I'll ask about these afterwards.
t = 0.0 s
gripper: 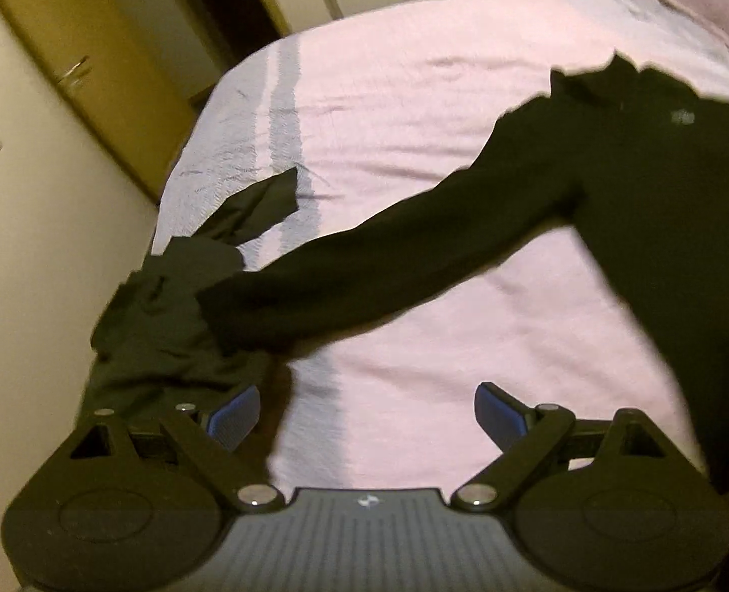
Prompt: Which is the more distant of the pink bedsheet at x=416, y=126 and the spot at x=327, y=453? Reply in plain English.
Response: Comparing the spot at x=327, y=453 and the pink bedsheet at x=416, y=126, the more distant object is the pink bedsheet at x=416, y=126.

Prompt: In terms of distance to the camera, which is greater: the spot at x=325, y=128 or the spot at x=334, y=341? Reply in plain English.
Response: In this photo, of the spot at x=325, y=128 and the spot at x=334, y=341, the more distant one is the spot at x=325, y=128.

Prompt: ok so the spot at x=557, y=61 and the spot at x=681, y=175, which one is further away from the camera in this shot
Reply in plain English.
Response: For the spot at x=557, y=61 versus the spot at x=681, y=175, the deeper object is the spot at x=557, y=61.

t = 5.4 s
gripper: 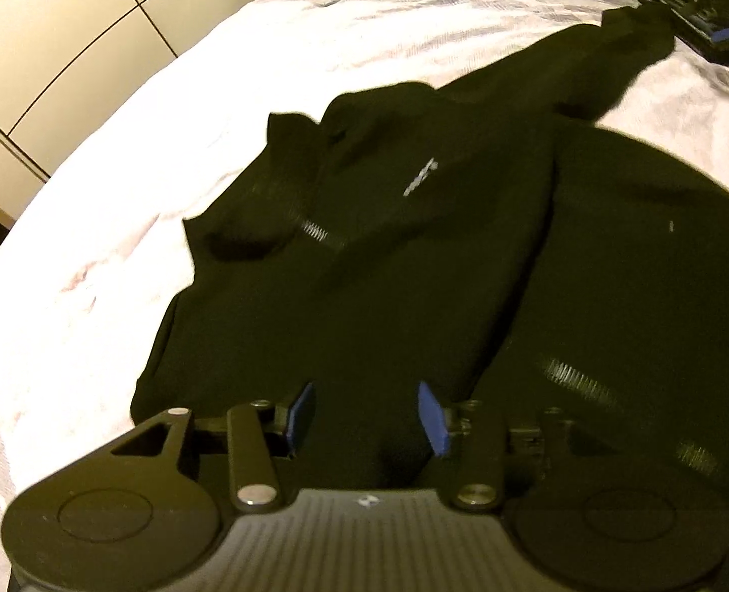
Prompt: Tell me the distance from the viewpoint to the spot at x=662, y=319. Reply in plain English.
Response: The depth of the spot at x=662, y=319 is 7.6 in.

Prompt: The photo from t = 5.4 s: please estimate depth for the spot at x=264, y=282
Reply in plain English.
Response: Looking through the camera, the spot at x=264, y=282 is about 12.2 in away.

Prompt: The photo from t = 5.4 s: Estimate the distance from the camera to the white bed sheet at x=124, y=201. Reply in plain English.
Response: Seen from the camera, the white bed sheet at x=124, y=201 lies at a depth of 18.8 in.

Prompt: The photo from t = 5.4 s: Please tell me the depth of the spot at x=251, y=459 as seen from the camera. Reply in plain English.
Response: From where the picture was taken, the spot at x=251, y=459 is about 3.0 in away.

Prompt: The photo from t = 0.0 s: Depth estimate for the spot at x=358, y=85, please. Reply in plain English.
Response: The spot at x=358, y=85 appears at a camera distance of 28.8 in.

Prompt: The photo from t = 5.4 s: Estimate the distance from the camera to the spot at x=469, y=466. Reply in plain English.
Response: The distance between the camera and the spot at x=469, y=466 comes out to 2.8 in.

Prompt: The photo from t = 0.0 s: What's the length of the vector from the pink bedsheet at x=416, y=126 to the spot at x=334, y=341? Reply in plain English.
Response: Going straight from the pink bedsheet at x=416, y=126 to the spot at x=334, y=341 covers 15.7 in.

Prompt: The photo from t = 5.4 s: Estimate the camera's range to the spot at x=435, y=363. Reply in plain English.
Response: The estimated depth of the spot at x=435, y=363 from the camera is 9.1 in.

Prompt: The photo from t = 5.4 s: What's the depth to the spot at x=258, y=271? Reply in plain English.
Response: The distance between the lens and the spot at x=258, y=271 is 12.5 in.

